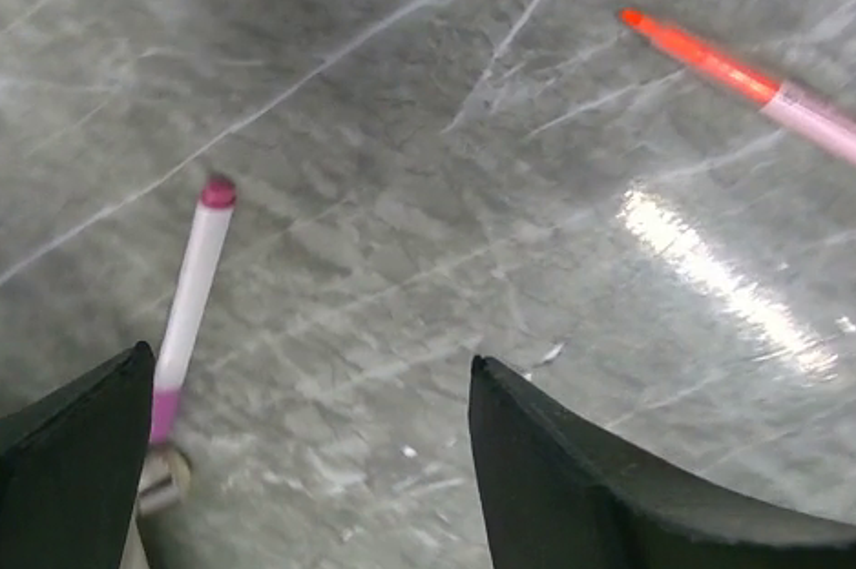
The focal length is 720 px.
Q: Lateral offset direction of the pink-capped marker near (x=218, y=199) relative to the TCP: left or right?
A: Left.
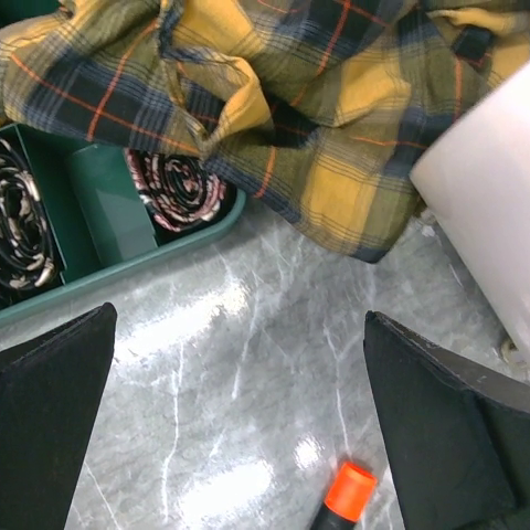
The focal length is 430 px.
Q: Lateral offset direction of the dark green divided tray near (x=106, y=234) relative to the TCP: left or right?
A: Left.
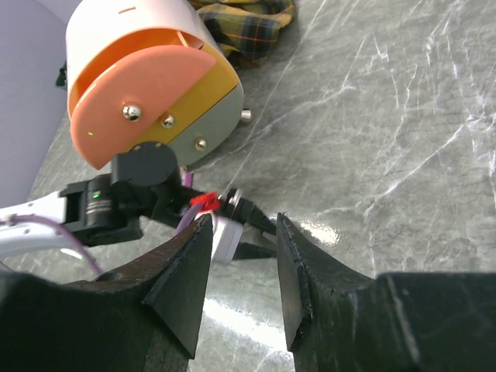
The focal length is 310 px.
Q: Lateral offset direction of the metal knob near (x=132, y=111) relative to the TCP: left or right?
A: Left.
